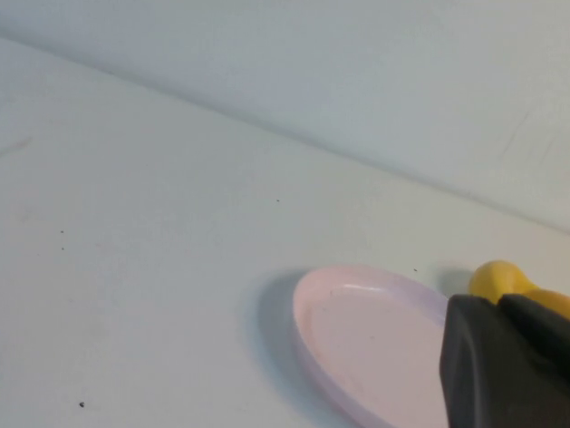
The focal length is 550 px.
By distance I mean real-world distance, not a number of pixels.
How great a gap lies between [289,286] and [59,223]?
0.180 m

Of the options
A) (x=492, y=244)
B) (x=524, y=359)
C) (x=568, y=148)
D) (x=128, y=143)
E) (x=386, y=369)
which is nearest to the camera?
(x=524, y=359)

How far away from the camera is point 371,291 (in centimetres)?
46.1

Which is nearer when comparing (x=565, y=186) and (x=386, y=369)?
(x=386, y=369)

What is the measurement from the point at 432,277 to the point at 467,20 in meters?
0.349

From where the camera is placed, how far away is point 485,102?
29.00 inches

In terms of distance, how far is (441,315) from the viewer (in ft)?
1.505

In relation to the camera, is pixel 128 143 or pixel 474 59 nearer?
pixel 128 143

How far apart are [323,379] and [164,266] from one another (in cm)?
14.6

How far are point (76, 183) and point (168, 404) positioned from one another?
9.62 inches

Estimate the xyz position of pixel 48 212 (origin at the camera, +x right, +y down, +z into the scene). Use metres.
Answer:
(-0.179, -0.001, 0.417)

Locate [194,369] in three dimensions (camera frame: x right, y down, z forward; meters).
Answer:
(-0.054, 0.092, 0.324)

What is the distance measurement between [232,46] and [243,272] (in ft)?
1.321

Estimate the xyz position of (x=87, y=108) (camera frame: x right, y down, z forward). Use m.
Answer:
(-0.223, -0.119, 0.622)

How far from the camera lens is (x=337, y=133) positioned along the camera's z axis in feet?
2.547

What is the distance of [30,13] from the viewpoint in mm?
732

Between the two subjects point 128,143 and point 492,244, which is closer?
point 128,143

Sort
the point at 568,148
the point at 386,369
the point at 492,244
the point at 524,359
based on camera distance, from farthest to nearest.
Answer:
the point at 568,148 > the point at 492,244 > the point at 386,369 > the point at 524,359

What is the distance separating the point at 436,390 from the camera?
380mm

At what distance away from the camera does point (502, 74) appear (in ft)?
2.349

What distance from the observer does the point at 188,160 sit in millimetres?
585

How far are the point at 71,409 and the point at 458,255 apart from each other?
439 mm

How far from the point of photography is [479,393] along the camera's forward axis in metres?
0.073
